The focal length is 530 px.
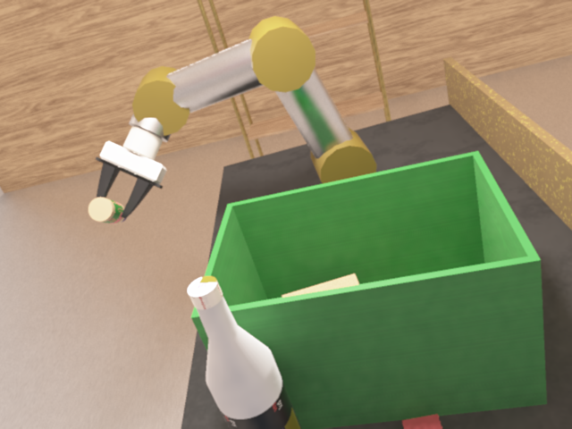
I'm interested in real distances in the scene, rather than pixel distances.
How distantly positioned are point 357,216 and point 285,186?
20.72 inches

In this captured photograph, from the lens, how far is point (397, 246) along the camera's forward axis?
0.836 metres

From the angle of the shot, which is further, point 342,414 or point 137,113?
point 137,113

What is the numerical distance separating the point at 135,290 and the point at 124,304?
91 millimetres

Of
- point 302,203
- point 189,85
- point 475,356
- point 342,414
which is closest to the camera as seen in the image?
point 475,356

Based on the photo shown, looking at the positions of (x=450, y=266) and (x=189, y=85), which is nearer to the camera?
(x=450, y=266)

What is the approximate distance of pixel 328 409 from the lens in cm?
67.3

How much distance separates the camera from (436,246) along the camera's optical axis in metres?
0.830

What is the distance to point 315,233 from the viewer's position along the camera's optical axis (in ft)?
2.736

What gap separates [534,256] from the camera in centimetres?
53.8

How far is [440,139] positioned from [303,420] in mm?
845

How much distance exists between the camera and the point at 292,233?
32.96 inches

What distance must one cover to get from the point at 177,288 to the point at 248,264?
1590 millimetres

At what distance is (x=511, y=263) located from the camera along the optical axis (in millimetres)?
538

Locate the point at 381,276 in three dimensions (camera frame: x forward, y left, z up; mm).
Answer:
(869, -157, -102)

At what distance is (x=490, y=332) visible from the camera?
1.922 ft

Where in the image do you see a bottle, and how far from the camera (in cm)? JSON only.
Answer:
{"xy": [239, 367], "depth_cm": 53.0}

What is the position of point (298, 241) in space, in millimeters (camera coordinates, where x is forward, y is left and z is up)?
(844, -21, -44)
